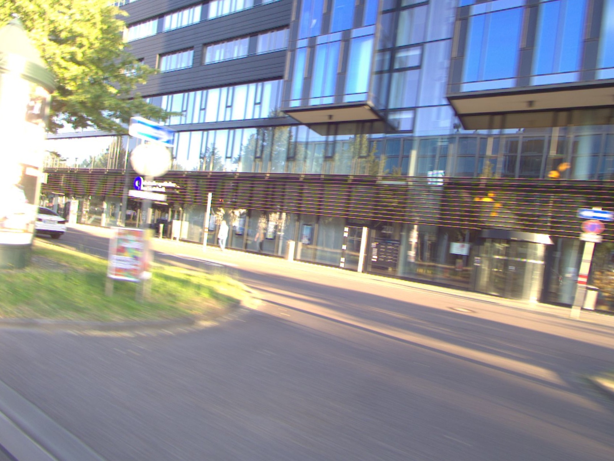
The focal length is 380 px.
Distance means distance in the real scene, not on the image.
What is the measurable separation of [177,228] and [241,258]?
975 cm

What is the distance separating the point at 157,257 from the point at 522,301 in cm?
1549

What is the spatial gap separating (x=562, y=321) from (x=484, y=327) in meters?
4.35

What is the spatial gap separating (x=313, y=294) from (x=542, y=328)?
6.26m

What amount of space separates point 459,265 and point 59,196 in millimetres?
38532

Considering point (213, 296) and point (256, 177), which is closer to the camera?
point (213, 296)

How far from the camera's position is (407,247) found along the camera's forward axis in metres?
19.8

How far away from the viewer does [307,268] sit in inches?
759

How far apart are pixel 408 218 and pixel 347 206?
3.29 meters

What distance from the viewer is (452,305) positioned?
39.5ft

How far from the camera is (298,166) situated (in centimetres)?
2325

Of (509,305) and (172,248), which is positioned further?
(172,248)

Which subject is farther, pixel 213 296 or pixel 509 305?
pixel 509 305

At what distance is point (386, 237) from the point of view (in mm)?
21784

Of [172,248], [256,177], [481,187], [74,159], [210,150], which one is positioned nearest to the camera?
[481,187]

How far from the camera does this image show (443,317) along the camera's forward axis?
9735 millimetres

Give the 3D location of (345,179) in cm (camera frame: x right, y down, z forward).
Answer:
(212, -267, 2062)

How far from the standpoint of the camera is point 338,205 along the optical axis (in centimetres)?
2078

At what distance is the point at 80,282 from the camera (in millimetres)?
7185

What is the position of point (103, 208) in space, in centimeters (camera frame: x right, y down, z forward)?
(-1811, -189, 3383)

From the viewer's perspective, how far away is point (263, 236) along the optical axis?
1040 inches

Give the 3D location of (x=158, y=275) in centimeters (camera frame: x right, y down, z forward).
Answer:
(-382, 110, 971)

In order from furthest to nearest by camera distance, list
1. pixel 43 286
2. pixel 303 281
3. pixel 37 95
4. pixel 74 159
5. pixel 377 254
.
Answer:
pixel 74 159 > pixel 377 254 > pixel 303 281 > pixel 37 95 > pixel 43 286
